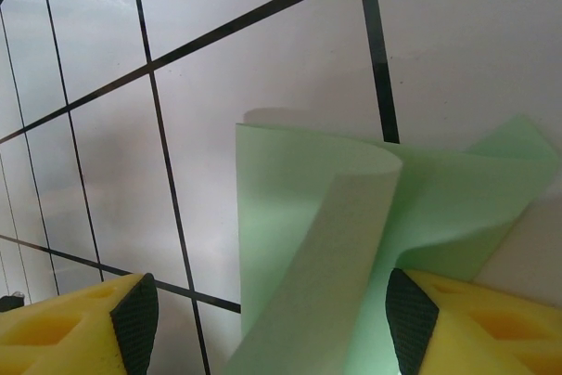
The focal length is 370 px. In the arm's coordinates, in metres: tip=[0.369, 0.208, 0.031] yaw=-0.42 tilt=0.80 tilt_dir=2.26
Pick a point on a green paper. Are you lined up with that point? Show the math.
Green paper: at (457, 202)
Where the gripper would land if it went straight down: (322, 263)
Gap right in the image ≈ 0.036 m
Gap up in the image ≈ 0.025 m
Image right, in the arm's axes = (cos(yaw), sin(yaw)) = (cos(-0.42), sin(-0.42)) = (0.913, -0.408)
Image up, in the arm's axes = (-sin(yaw), cos(yaw)) = (0.408, 0.913)
Move = gap right * image right + gap up * image up = 0.036 * (0.913, -0.408) + 0.025 * (0.408, 0.913) = (0.043, 0.008) m
New position = tip + move = (0.369, 0.208) + (0.043, 0.008) = (0.412, 0.216) m
Distance to move = sqrt(0.043^2 + 0.008^2) = 0.044 m
Lined up (within 0.02 m)? 0.044 >= 0.02, so no
